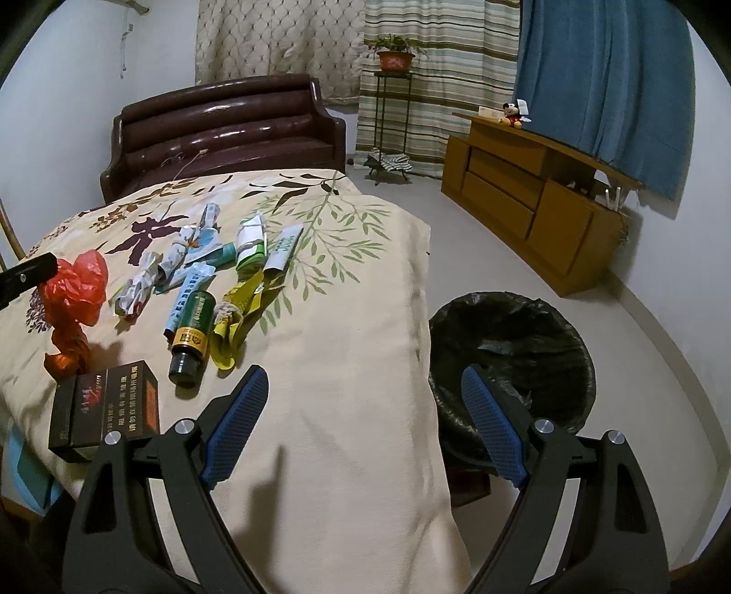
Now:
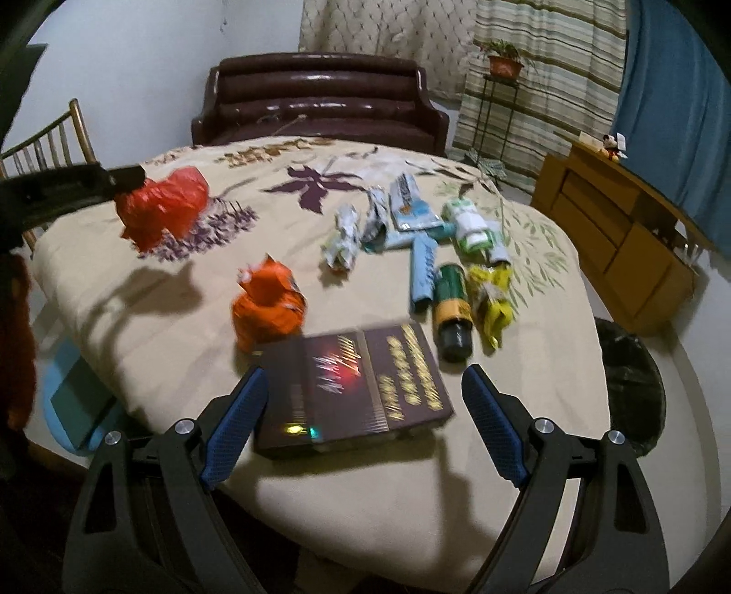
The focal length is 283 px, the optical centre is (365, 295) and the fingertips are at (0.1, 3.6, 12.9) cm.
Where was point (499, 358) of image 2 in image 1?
[231, 377]
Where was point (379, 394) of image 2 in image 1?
[105, 416]
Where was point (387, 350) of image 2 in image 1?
[118, 384]
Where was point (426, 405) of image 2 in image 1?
[127, 426]
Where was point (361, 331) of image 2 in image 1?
[108, 370]
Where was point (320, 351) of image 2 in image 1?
[85, 385]
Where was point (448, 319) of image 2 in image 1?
[173, 348]
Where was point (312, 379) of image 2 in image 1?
[77, 404]
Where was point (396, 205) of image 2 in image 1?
[192, 240]
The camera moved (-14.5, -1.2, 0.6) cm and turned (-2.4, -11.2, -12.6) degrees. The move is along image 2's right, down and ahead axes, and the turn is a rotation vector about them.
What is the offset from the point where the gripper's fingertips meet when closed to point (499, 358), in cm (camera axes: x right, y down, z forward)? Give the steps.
Same point in image 1: (231, 377)
Lens distortion: too large to triangulate
Depth by eye ~ 16.5 cm
Right of the camera ~ 8.6 cm
Down from the camera ~ 4.1 cm
Offset = (right, down, depth) - fingertips = (8.6, 4.1, 16.5) - (0.1, 3.6, 12.9) = (8.5, 0.5, 3.6) cm
Would closing now pinch that exact spot? no
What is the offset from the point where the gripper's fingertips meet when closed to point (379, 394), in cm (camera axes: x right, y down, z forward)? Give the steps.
Same point in image 1: (105, 416)
Lens distortion: too large to triangulate
Depth by eye ~ 12.1 cm
Right of the camera ~ 0.6 cm
Down from the camera ~ 4.5 cm
Offset = (right, down, depth) - fingertips = (0.6, 4.5, 12.1) - (0.1, 3.6, 12.9) = (0.5, 0.9, -0.8) cm
Would closing now pinch that exact spot? yes
